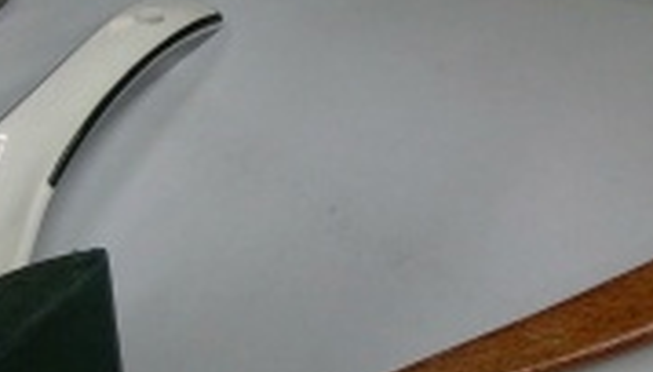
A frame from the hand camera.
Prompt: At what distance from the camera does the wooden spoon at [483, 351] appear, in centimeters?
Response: Approx. 13.3 centimeters

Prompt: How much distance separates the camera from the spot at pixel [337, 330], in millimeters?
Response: Approx. 145 millimeters

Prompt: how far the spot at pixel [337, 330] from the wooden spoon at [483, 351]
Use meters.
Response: Approx. 0.027 meters

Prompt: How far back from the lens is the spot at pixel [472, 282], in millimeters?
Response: Approx. 151 millimeters

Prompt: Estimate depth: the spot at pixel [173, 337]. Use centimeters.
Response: Approx. 14.3 centimeters

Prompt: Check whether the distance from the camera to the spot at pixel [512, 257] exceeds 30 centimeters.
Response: Nope

